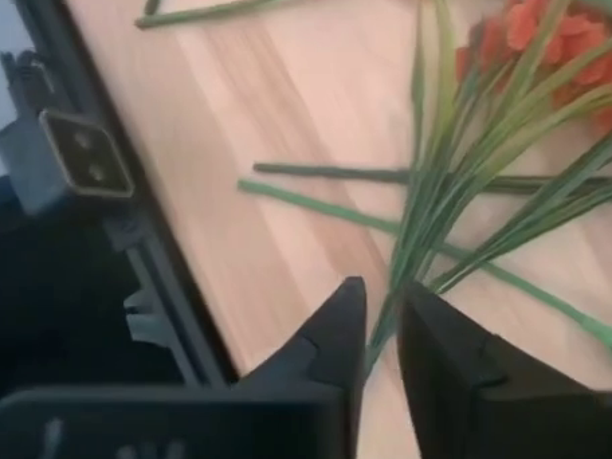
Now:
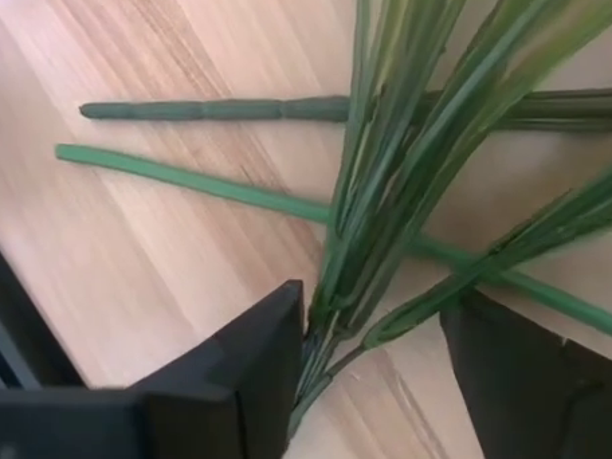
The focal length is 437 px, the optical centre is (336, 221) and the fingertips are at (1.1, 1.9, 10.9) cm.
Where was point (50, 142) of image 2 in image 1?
[231, 180]
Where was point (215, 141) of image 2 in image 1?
[324, 187]
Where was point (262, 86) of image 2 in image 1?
[349, 162]
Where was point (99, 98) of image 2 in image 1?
[263, 161]
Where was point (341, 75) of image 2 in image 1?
[387, 161]
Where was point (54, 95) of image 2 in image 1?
[238, 157]
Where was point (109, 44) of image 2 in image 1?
[273, 136]
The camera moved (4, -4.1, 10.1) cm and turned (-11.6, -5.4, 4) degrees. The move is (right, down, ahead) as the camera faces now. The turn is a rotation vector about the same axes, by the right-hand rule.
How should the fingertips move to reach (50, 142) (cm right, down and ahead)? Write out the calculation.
Same point in image 1: (231, 180)
Lens distortion: small
Corrected for the turn = (231, 180) rotated by (11.6, 5.4, -4) degrees = (265, 96)
Shift in x = 265 - 50 = 215 px
Pixels from centre = 265 - 336 = -71 px
Depth = (focal length · move right - pixels from centre · move ahead) / shift = (437 · 4 - (-71) · 10.1) / 215 = (1748 - (-717.1)) / 215 = 2465.1 / 215 = 11.5 cm
Right of the camera = (x - centre x) · depth / focal length = (50 - 336) · 11.5 / 437 = -7.5 cm
Down from the camera = (y - centre y) · depth / focal length = (142 - 221) · 11.5 / 437 = -2.1 cm
From the fingertips = (right, down, depth) - fingertips = (-7.5, -2.1, 11.5) - (1.1, 1.9, 10.9) = (-8.6, -4.0, 0.6) cm
Between the fingers? no
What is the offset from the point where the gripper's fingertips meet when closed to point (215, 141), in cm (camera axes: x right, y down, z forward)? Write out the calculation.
Same point in image 1: (324, 187)
Lens distortion: small
Corrected for the turn = (324, 187) rotated by (11.6, 5.4, -4) degrees = (360, 95)
Shift in x = 360 - 215 = 145 px
Pixels from centre = 360 - 336 = 24 px
Depth = (focal length · move right - pixels from centre · move ahead) / shift = (437 · 4 - 24 · 10.1) / 145 = (1748 - 242.4) / 145 = 1505.6 / 145 = 10.4 cm
Right of the camera = (x - centre x) · depth / focal length = (215 - 336) · 10.4 / 437 = -2.9 cm
Down from the camera = (y - centre y) · depth / focal length = (141 - 221) · 10.4 / 437 = -1.9 cm
From the fingertips = (right, down, depth) - fingertips = (-2.9, -1.9, 10.4) - (1.1, 1.9, 10.9) = (-4.0, -3.8, -0.5) cm
Between the fingers? no
